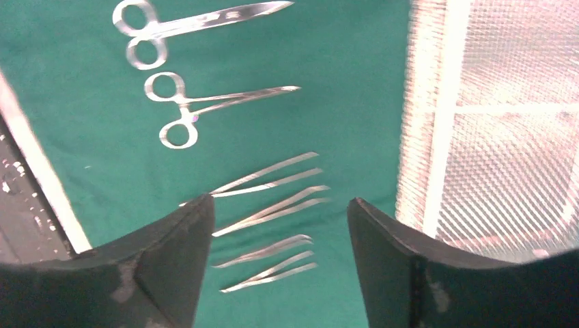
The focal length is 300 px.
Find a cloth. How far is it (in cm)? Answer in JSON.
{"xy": [326, 46], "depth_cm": 25.7}
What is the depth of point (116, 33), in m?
0.230
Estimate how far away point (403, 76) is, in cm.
27.4
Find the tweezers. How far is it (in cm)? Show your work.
Location: (300, 239)
Edges: (213, 266), (310, 237)
Span in pixels = sqrt((310 - 213)^2 + (266 - 237)^2) = 101 px
Physical span: about 10.1 cm
Distance = focal length * physical span / span in pixels = 300 * 10.1 / 101 = 30.0 cm
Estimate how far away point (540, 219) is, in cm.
34.1
